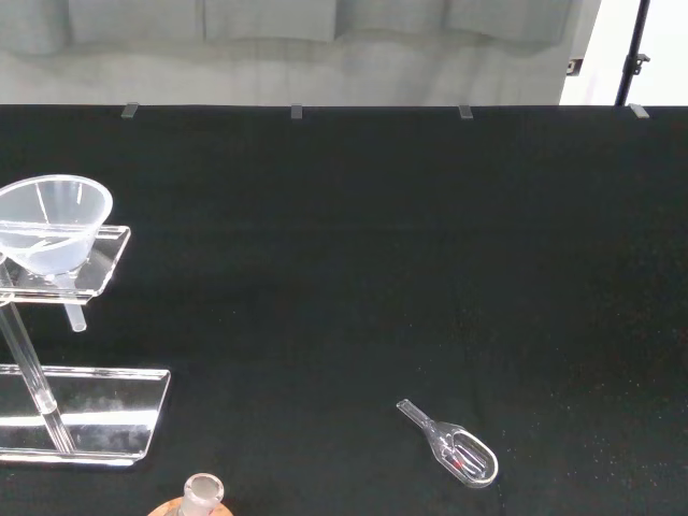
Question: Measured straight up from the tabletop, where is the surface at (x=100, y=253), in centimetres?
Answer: 18.6cm

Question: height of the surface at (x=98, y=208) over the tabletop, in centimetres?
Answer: 22.0cm

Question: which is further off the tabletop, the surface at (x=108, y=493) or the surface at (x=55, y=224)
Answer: The surface at (x=55, y=224)

